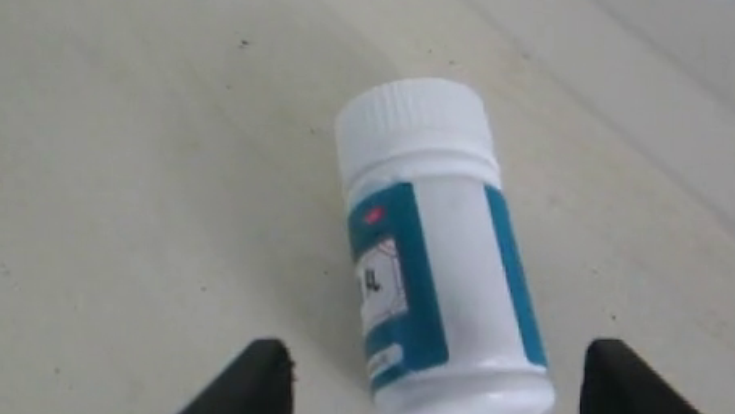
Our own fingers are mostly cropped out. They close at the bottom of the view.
### Estimate how far the bottle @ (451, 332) sits to the left or right of the gripper tips. Measure in cm.
right 0.2 cm

### how much further does the gripper need to advance to be level with the bottle
A. 1.5 cm B. 0.9 cm C. 0.5 cm D. 2.7 cm
D

